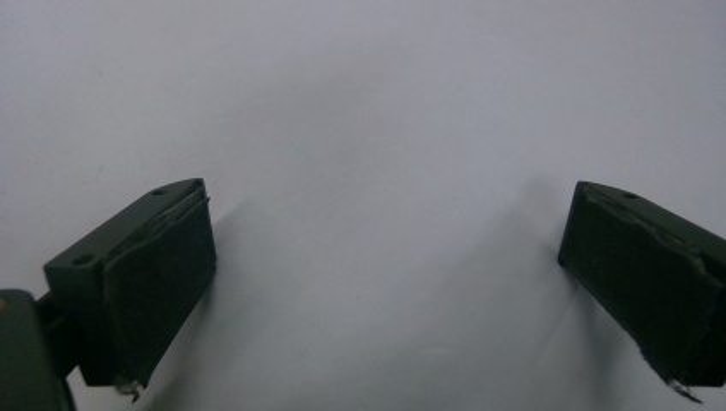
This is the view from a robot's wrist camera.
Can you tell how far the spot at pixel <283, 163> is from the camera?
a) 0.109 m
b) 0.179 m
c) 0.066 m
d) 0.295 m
a)
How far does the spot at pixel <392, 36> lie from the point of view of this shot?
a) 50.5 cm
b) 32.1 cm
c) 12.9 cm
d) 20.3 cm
c)
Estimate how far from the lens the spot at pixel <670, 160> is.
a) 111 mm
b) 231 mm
a)
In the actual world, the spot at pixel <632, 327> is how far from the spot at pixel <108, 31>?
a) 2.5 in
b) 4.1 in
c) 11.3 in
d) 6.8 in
d)
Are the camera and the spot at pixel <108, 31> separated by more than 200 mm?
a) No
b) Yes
a)
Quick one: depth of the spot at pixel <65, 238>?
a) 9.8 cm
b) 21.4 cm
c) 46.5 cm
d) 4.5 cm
a)
